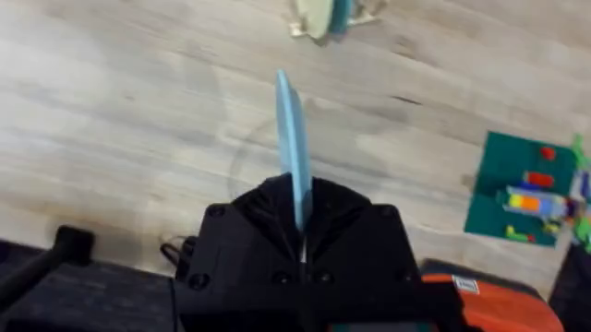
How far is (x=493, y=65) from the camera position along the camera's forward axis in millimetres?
503

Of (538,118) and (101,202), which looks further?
(538,118)

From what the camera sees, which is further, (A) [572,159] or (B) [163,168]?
(A) [572,159]

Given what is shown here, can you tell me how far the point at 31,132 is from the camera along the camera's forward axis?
0.449 meters

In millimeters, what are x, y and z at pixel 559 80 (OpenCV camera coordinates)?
(398, -124, 518)

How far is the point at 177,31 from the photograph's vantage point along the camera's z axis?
0.451 m

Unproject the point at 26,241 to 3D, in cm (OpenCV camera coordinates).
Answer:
(-38.0, 11.2, 46.9)

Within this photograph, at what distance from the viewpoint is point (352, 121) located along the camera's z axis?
492mm

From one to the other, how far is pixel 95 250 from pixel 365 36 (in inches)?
19.25

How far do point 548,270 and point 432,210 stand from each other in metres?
0.233

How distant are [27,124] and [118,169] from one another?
0.128 m

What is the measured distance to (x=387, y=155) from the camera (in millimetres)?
504

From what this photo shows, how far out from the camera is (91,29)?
439 mm

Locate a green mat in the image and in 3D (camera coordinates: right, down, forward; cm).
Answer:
(499, 171), at (30.9, 1.5, 52.2)

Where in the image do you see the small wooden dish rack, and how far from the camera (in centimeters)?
[300,27], 45.1 centimeters

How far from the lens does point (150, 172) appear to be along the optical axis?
47.3 cm

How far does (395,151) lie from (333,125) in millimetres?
102

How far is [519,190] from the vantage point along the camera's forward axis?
18.18 inches

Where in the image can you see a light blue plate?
(291,129)

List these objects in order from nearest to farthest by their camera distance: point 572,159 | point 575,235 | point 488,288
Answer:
point 575,235
point 488,288
point 572,159
